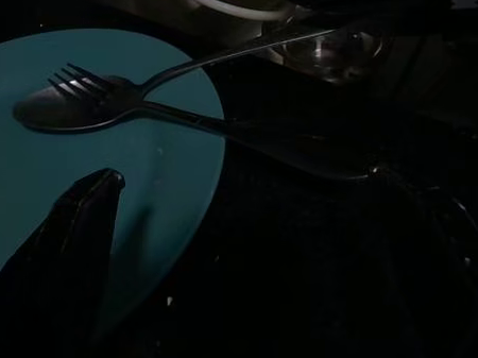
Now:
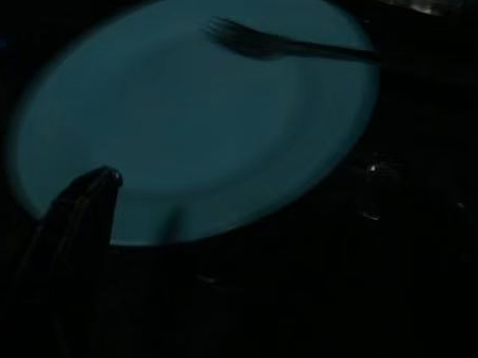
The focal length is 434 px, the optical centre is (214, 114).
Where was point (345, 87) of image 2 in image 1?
[184, 169]
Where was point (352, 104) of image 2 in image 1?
[187, 195]
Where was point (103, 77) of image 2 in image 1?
out of view
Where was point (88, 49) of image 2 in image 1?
out of view
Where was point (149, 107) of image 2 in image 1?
out of view
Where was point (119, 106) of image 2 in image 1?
out of view
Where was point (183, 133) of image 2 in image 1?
out of view
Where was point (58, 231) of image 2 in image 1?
on the gripper
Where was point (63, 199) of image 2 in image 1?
on the gripper
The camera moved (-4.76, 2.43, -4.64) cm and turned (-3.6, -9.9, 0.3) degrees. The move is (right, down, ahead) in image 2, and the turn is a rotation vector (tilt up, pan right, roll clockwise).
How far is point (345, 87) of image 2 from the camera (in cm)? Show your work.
Match in image 1: (184, 169)
Lens distortion: small
With the camera's turn undone = (184, 169) rotated by (3.6, 9.9, -0.3) degrees = (259, 141)
Shift in x = 259 - 345 = -86 px
Pixels from centre = 259 - 214 = 45 px
Depth = (focal length · move right - pixels from centre · move ahead) / shift = (434 · (-4.76) - 45 · (-4.64)) / (-86) = (-2065.84 - (-208.8)) / (-86) = -1857.04 / (-86) = 21.6 cm
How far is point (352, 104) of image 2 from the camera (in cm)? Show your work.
Match in image 1: (187, 195)
Lens distortion: small
With the camera's turn undone = (187, 195) rotated by (3.6, 9.9, -0.3) degrees = (262, 167)
Shift in x = 262 - 352 = -90 px
Pixels from centre = 262 - 214 = 48 px
Depth = (focal length · move right - pixels from centre · move ahead) / shift = (434 · (-4.76) - 48 · (-4.64)) / (-90) = (-2065.84 - (-222.72)) / (-90) = -1843.12 / (-90) = 20.5 cm
